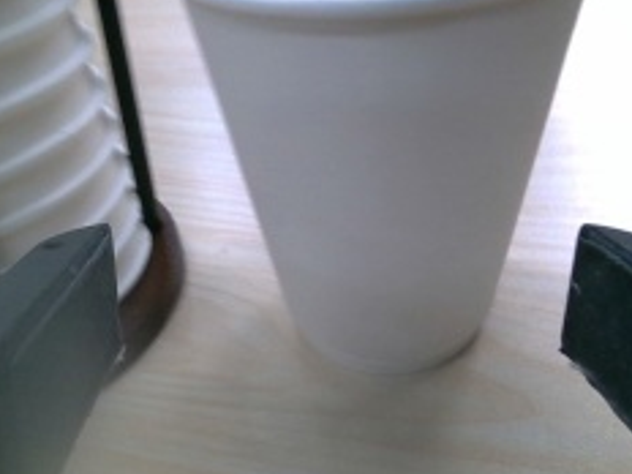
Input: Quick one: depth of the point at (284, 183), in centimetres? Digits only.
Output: 12.6
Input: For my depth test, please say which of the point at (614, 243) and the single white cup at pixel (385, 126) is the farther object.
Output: single white cup at pixel (385, 126)
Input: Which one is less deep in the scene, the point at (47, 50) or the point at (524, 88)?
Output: point at (524, 88)
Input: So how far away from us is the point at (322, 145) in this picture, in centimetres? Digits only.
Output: 11.3
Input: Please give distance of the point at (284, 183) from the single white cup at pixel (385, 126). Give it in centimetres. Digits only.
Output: 2.8
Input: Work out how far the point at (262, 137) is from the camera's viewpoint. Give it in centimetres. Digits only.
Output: 12.0
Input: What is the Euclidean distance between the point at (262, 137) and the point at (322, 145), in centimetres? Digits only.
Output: 1.4
